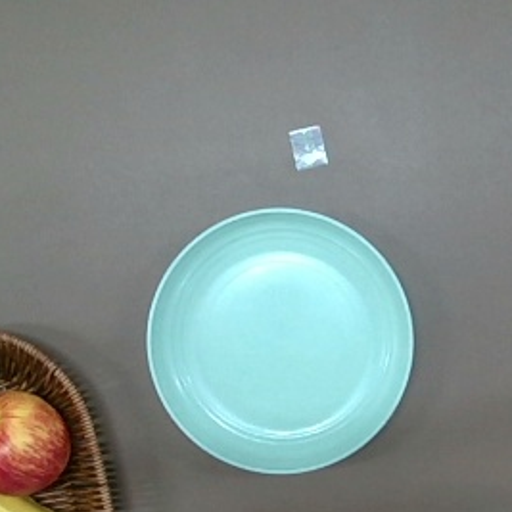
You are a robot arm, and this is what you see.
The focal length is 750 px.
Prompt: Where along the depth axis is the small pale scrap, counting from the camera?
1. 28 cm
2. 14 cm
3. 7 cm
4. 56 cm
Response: 4.

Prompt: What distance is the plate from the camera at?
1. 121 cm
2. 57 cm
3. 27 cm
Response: 2.

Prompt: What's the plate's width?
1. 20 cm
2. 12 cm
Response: 1.

